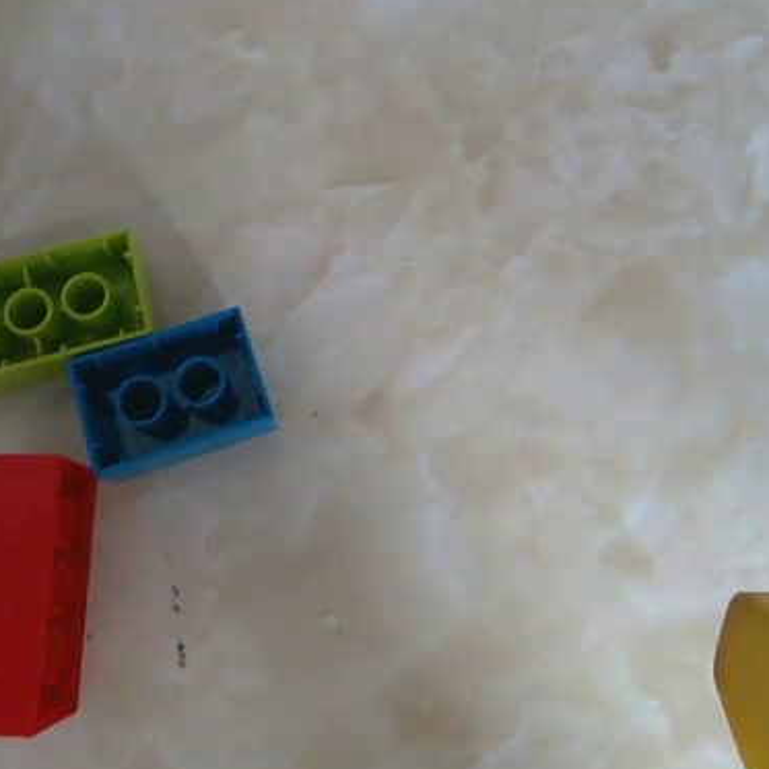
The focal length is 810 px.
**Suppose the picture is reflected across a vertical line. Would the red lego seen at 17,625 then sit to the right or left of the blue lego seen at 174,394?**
Right.

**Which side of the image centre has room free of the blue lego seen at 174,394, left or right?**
Right.

